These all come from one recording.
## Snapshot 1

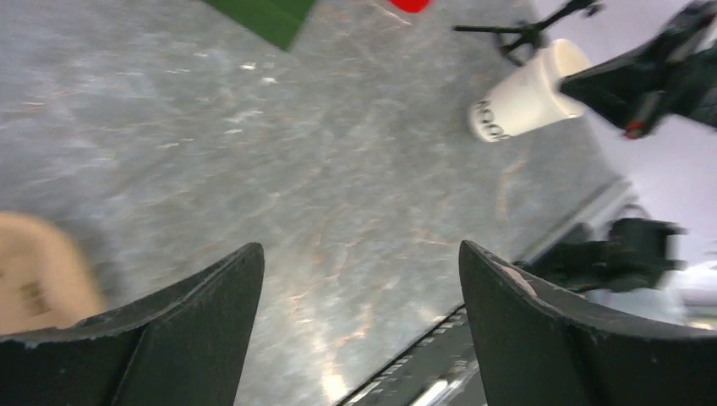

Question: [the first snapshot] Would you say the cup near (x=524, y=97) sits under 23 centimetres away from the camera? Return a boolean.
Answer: False

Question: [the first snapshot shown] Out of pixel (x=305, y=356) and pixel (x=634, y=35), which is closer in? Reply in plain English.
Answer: Of pixel (x=305, y=356) and pixel (x=634, y=35), nearest the camera position is pixel (x=305, y=356).

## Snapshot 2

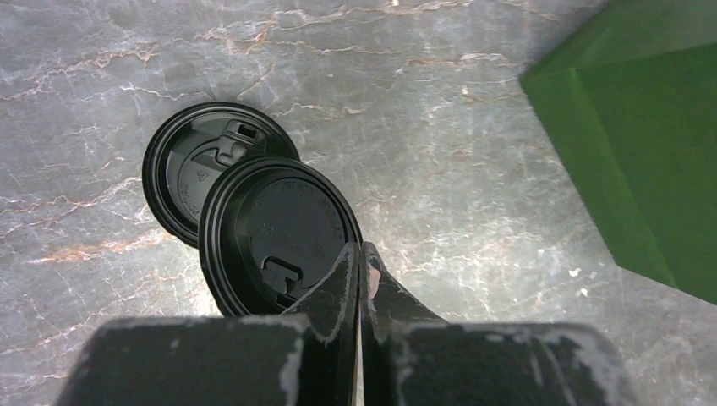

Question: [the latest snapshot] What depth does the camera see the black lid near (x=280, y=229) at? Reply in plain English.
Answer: The camera sees the black lid near (x=280, y=229) at a depth of 17.4 centimetres.

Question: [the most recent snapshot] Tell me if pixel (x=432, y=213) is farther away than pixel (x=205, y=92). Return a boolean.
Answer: True

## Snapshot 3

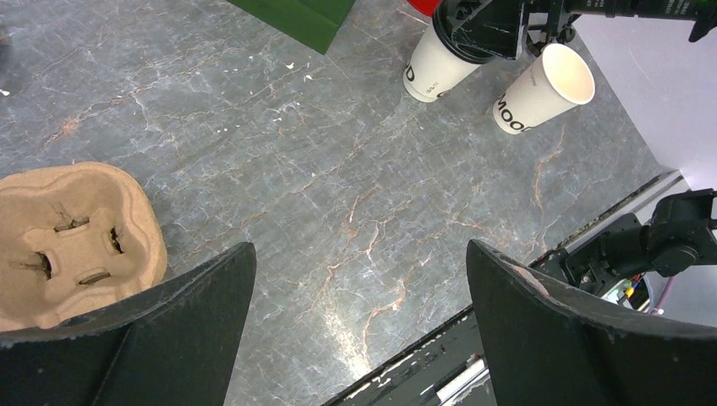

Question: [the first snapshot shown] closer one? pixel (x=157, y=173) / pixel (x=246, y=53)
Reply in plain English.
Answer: Between pixel (x=157, y=173) and pixel (x=246, y=53), the one closer to the camera is pixel (x=157, y=173).

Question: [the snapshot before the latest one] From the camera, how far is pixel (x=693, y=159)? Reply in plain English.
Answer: The camera sees pixel (x=693, y=159) at a depth of 20.1 centimetres.

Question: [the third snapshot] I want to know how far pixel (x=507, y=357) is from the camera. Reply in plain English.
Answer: Judging by eye, pixel (x=507, y=357) is 10.7 centimetres from the camera.

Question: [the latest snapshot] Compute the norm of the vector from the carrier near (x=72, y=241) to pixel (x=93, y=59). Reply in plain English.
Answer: The 3D distance between the carrier near (x=72, y=241) and pixel (x=93, y=59) comes to 19.4 centimetres.

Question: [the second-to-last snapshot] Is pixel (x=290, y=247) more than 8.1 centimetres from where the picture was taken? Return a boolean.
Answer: True

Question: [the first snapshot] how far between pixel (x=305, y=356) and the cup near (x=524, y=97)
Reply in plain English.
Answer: The segment joining pixel (x=305, y=356) and the cup near (x=524, y=97) has a length of 37.2 centimetres.

